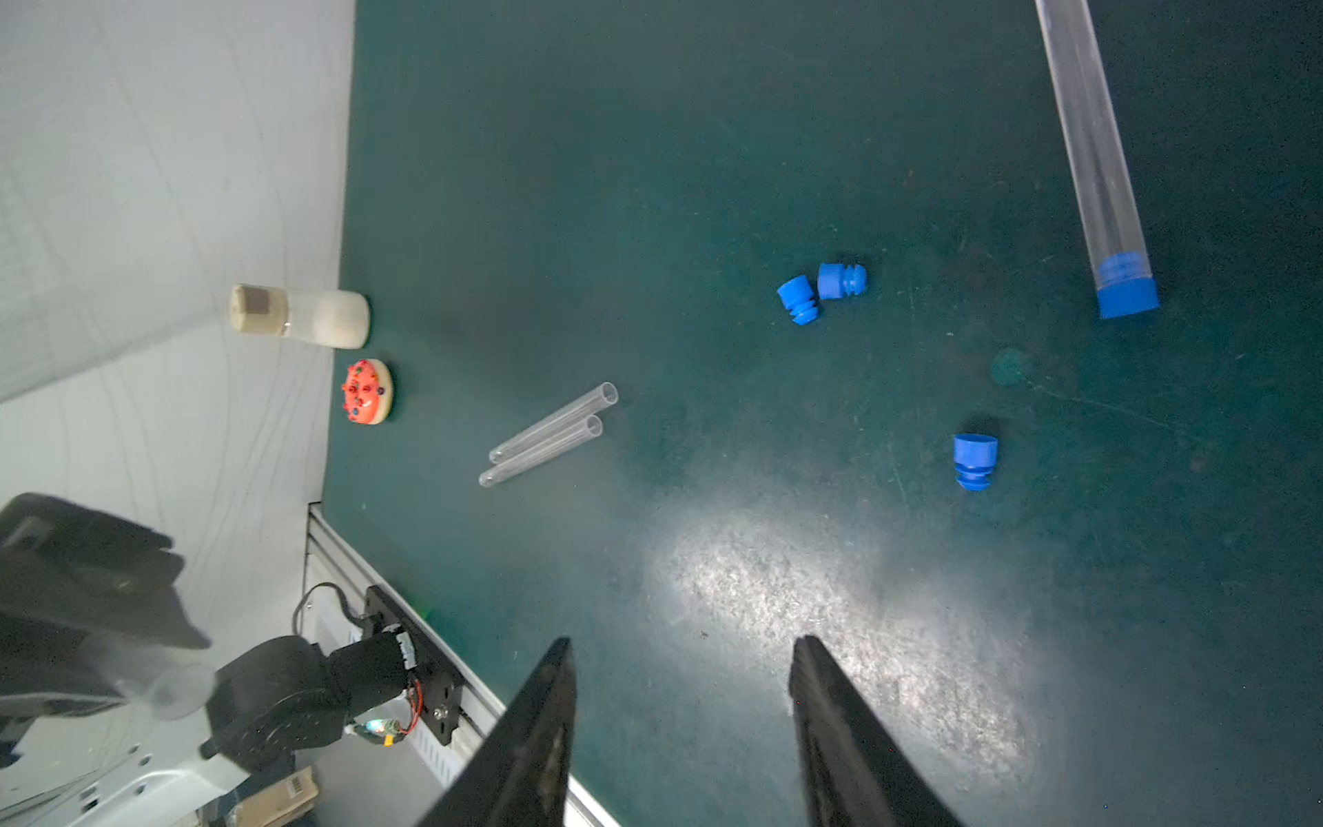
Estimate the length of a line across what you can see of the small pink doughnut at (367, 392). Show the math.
True size ~ 6.9 cm
Edge pixels: (367, 359), (367, 424)
Apparent size = 424 - 359 = 65 px
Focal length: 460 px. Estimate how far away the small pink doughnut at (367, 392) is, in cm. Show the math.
Distance from the camera = focal length * true size / apparent size = 460 * 6.9 / 65 = 48.8 cm
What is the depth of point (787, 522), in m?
0.255
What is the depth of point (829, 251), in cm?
24.3
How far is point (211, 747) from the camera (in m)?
0.348
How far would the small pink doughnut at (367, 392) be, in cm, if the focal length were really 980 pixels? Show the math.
Distance from the camera = focal length * true size / apparent size = 980 * 6.9 / 65 = 104.0 cm
